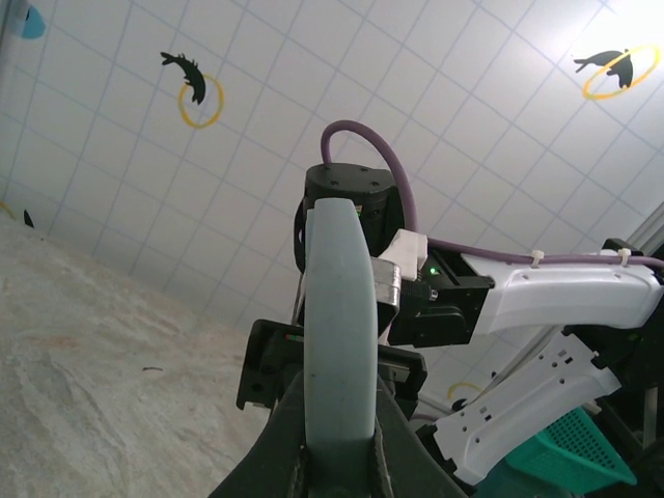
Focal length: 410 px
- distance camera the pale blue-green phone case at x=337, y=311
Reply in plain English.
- The camera is 6.7 cm from the pale blue-green phone case at x=337, y=311.
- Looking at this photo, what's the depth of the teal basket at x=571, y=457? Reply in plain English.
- Close to 73.1 cm.
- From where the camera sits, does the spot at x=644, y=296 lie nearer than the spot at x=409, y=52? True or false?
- true
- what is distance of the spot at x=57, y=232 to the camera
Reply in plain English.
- Approximately 69.8 cm.
